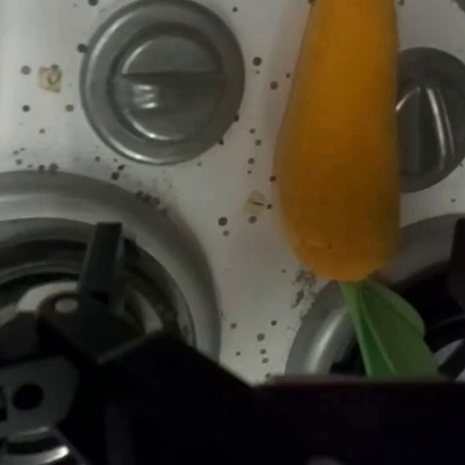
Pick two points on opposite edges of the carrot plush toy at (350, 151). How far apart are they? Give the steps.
Actual size ~ 4.2 cm
Endpoints: (276, 159), (397, 146)
Apparent size = sqrt((397 - 276)**2 + (159 - 146)**2) = 122 px
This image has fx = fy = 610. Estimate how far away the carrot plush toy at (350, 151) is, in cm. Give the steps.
Depth = focal length * actual size / apparent size = 610 * 4.2 / 122 = 21.0 cm
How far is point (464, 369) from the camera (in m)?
0.249
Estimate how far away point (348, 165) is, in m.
0.205
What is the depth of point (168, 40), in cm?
20.1
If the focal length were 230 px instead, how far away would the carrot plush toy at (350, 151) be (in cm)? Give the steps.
Depth = focal length * actual size / apparent size = 230 * 4.2 / 122 = 7.9 cm
